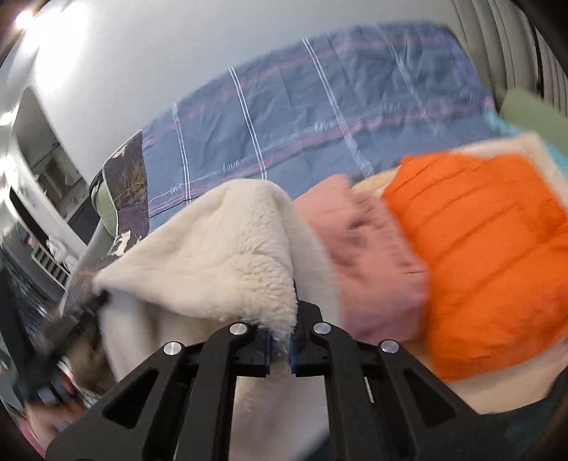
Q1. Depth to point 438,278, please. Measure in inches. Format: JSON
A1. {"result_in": 6}

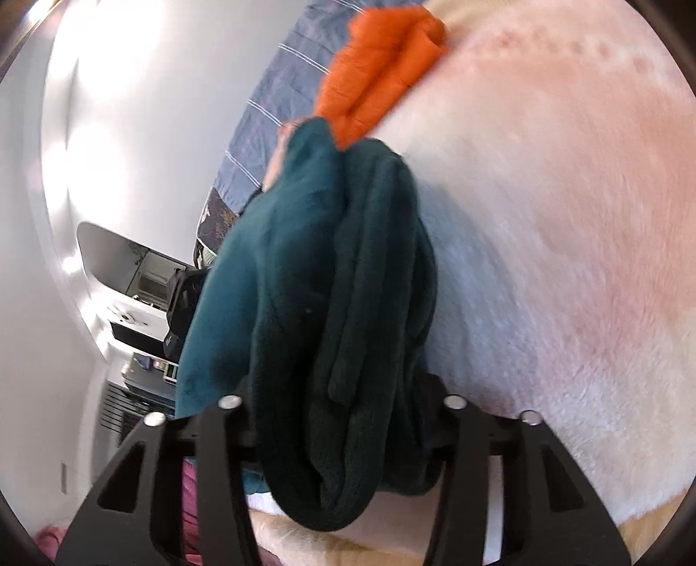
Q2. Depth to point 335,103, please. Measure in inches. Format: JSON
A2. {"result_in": 12}

